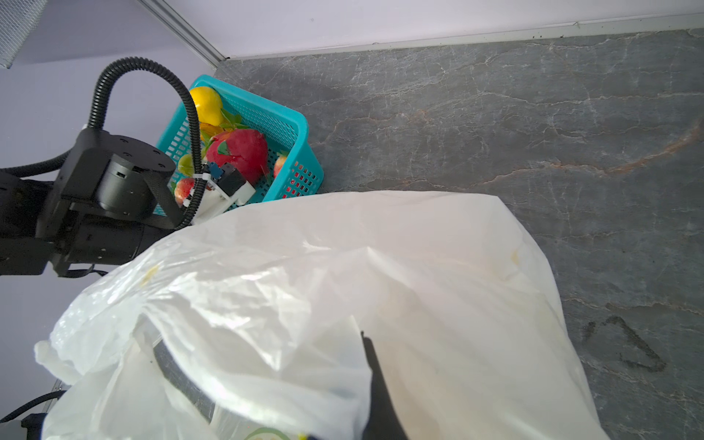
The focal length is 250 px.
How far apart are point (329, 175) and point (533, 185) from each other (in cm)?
27.0

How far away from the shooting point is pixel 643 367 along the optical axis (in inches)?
7.82

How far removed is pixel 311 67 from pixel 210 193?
322mm

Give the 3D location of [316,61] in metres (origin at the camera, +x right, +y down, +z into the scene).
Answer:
(-0.079, -0.280, 0.493)

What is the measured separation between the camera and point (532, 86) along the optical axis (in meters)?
0.29

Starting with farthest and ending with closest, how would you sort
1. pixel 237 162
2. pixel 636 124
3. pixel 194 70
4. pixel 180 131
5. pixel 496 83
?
pixel 194 70 > pixel 180 131 > pixel 237 162 > pixel 496 83 > pixel 636 124

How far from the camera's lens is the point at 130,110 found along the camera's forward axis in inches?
23.68

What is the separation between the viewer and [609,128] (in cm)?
25.0

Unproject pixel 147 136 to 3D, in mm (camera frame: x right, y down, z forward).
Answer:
(-540, -181, 640)

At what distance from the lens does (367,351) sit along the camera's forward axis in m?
0.08

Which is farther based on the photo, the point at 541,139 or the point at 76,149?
the point at 541,139

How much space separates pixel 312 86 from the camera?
1.562ft

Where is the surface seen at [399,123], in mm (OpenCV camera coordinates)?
(64, -122, 365)

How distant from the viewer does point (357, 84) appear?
42.5 cm

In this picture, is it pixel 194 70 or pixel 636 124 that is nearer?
pixel 636 124

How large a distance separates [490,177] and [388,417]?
0.28 metres

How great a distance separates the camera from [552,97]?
0.28 meters

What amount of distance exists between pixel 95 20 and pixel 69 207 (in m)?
0.58

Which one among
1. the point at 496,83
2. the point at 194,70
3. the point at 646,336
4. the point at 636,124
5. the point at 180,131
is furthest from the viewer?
the point at 194,70

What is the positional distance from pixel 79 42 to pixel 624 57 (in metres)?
0.92

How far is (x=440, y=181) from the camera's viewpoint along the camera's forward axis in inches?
12.25

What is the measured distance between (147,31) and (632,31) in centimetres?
89.6

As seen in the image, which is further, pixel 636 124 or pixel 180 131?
pixel 180 131
